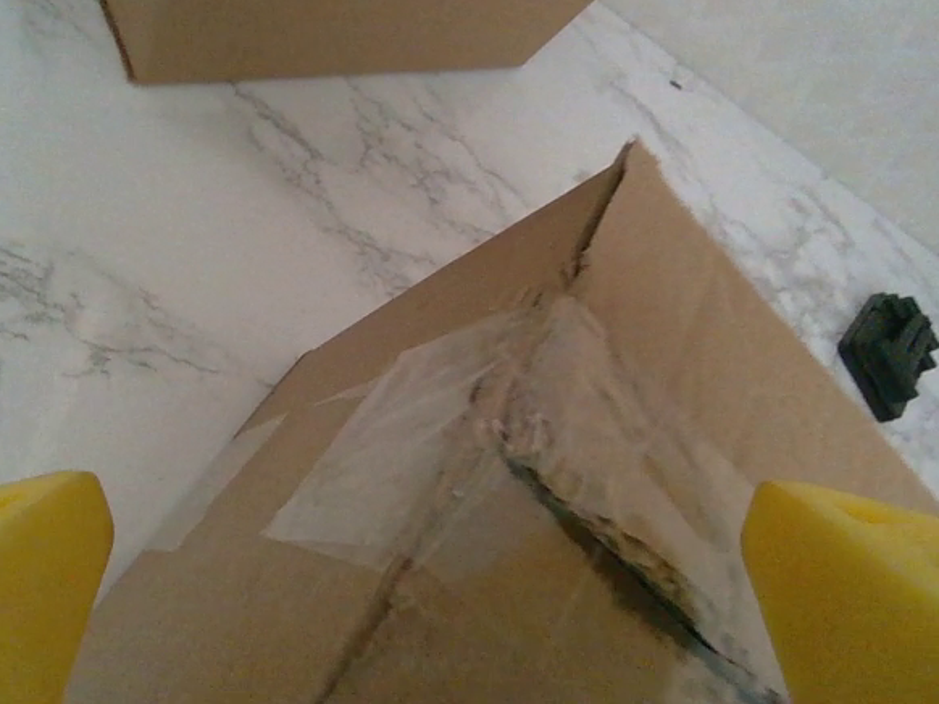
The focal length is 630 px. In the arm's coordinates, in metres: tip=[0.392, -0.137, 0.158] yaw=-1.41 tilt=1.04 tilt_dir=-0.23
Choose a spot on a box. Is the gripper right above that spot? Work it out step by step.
Box: at (208, 5)
Spot straight below the gripper: (426, 510)
Offset right in the picture ≈ -0.033 m
Offset up in the picture ≈ 0.173 m
Picture right, in the arm's axes = (cos(yaw), sin(yaw)) = (cos(-1.41), sin(-1.41)) = (0.160, -0.987)
Picture up, in the arm's axes = (-sin(yaw), cos(yaw)) = (0.987, 0.160)
Move = offset right × picture right + offset up × picture up = -0.033 × (0.160, -0.987) + 0.173 × (0.987, 0.160) = (0.165, 0.060) m
Target = tip + move = (0.392, -0.137) + (0.165, 0.060) = (0.557, -0.077) m
Length of the move = √(0.165² + 0.060²) = 0.176 m
Lined up (within 0.02 m)? 0.176 ≥ 0.02, so no
